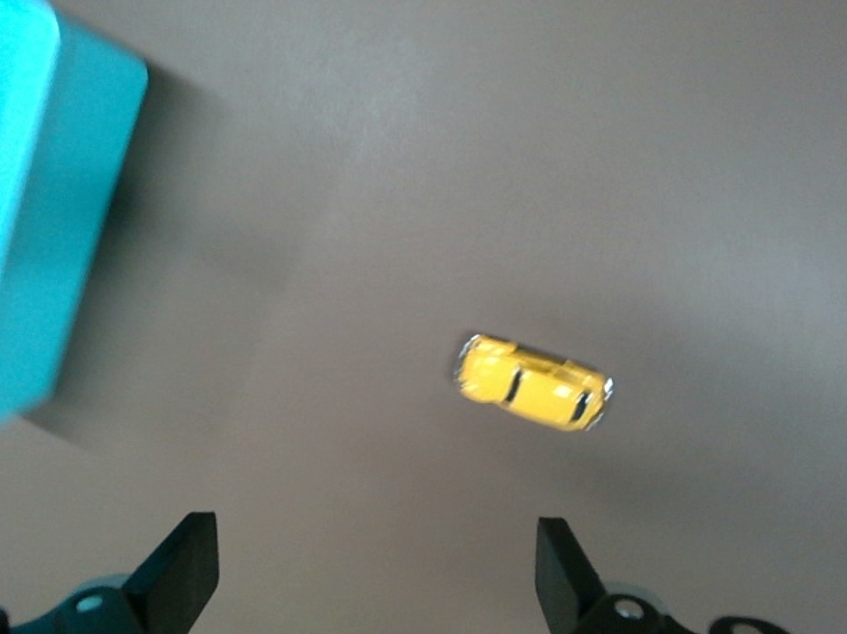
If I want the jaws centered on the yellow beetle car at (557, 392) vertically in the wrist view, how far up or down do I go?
0.5 centimetres up.

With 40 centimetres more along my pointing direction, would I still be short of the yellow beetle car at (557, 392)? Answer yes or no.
No.

